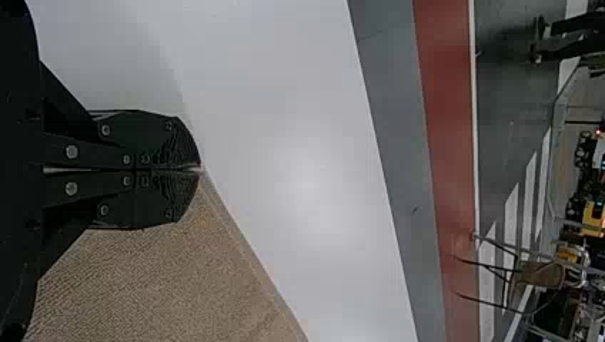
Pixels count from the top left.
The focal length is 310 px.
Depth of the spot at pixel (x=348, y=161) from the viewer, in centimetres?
Close to 32.1 cm.
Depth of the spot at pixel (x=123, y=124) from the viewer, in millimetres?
The spot at pixel (x=123, y=124) sits about 152 mm away.
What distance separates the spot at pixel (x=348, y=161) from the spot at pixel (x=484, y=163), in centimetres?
332.3 cm or so.
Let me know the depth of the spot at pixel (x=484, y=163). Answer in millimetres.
3116 mm, roughly.
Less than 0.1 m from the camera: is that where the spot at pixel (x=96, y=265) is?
no
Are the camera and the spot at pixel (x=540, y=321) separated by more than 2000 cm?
no
